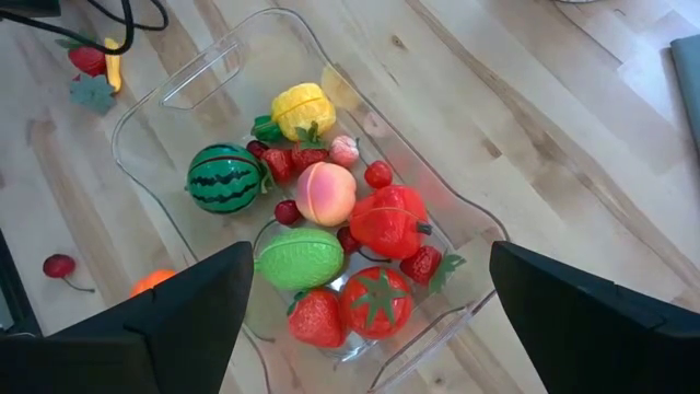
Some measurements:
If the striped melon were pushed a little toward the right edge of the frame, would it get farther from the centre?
No.

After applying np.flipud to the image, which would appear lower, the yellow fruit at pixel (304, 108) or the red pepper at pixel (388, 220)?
The yellow fruit.

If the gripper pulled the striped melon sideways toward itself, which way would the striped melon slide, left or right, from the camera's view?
Right.

